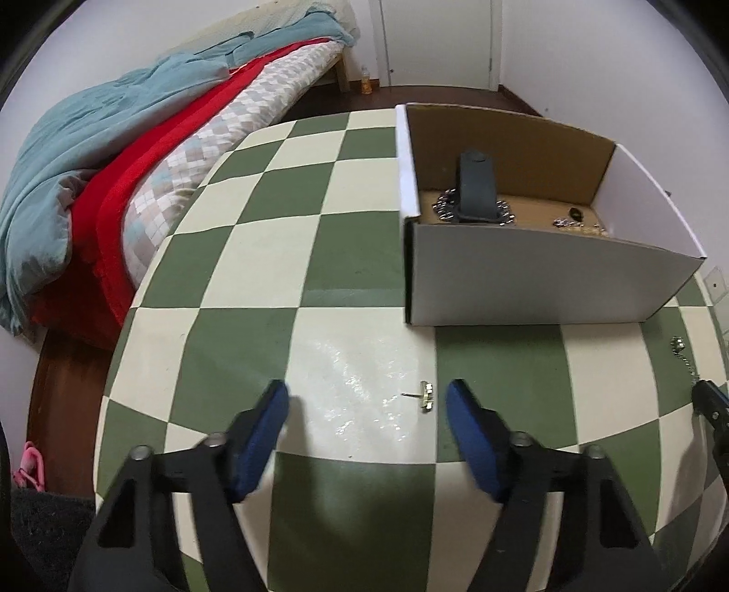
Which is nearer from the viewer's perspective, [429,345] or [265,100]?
[429,345]

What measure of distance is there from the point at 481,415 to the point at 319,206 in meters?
0.181

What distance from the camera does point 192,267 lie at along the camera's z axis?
189 millimetres

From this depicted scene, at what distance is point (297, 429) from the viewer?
4.83 inches

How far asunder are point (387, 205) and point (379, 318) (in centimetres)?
9.4

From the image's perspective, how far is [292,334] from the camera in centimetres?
14.9

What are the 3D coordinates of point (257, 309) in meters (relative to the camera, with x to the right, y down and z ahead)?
(-0.066, 0.001, 0.161)

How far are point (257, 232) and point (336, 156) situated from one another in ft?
0.379

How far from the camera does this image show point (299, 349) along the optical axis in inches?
5.68

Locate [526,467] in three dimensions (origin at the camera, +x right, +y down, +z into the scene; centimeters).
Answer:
(4.4, 4.4, 5.8)

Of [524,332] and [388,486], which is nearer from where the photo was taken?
[388,486]

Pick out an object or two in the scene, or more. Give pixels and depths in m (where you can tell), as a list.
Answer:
- bed (182, 150): 0.300 m
- checked table (274, 255): 0.182 m
- blue blanket (91, 137)

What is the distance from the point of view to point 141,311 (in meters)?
0.174

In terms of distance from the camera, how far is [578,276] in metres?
0.095

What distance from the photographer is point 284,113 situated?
1.784 feet

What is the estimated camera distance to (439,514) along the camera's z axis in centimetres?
9.5

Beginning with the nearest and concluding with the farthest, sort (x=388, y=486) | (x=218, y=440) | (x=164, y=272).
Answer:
(x=218, y=440), (x=388, y=486), (x=164, y=272)

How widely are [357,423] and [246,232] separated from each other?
164mm
